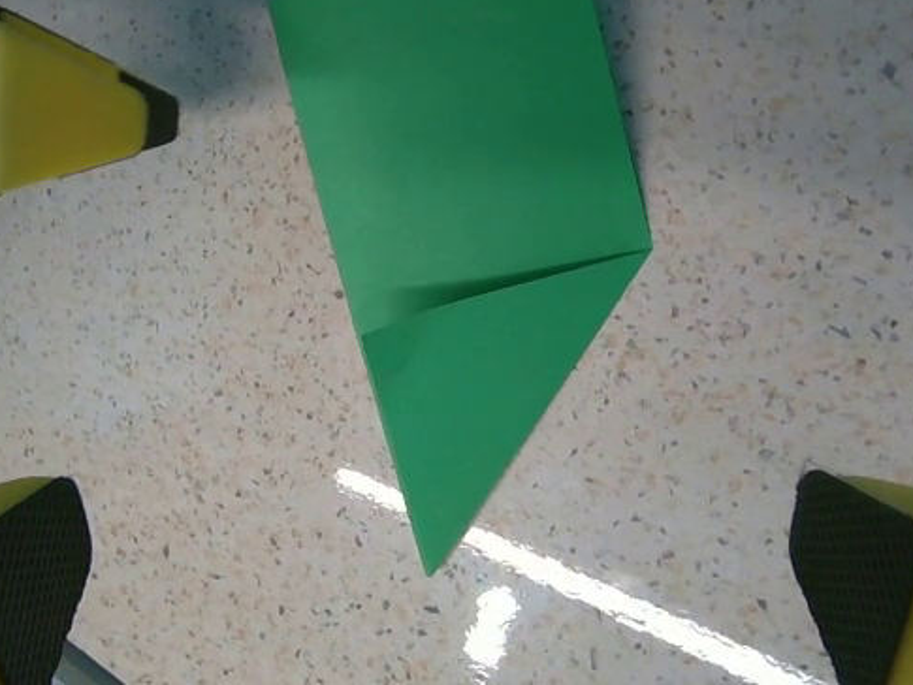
[request] How far is the green paper located at (454,91) from my fingertips?
1. 28.5 cm
2. 7.2 cm
3. 14.4 cm
4. 3.7 cm
[reply] 3.
